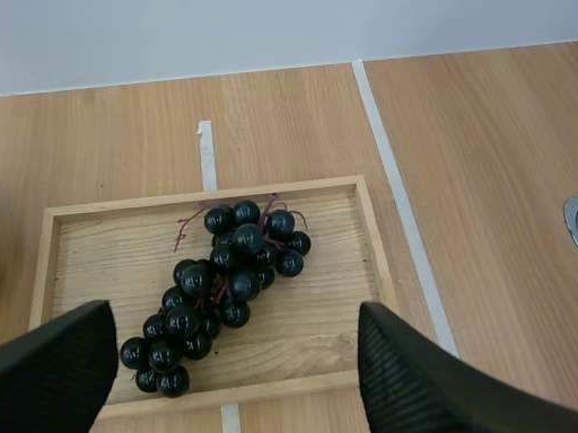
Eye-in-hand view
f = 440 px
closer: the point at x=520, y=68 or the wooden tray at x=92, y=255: the wooden tray at x=92, y=255
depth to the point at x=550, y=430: 5.7 cm
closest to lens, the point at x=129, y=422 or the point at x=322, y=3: the point at x=129, y=422
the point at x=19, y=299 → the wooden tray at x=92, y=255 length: 6.3 cm
